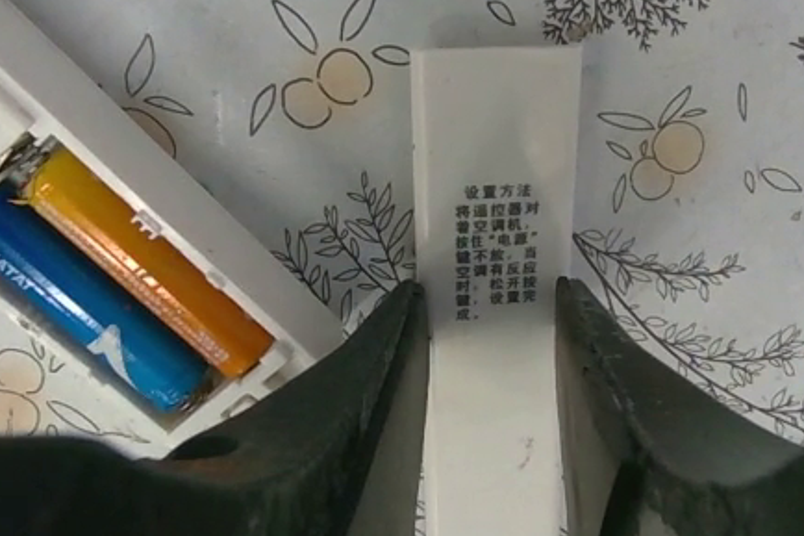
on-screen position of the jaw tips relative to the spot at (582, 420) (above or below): above
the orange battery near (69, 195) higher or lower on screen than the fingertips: higher
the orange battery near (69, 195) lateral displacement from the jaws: 2.4 inches left
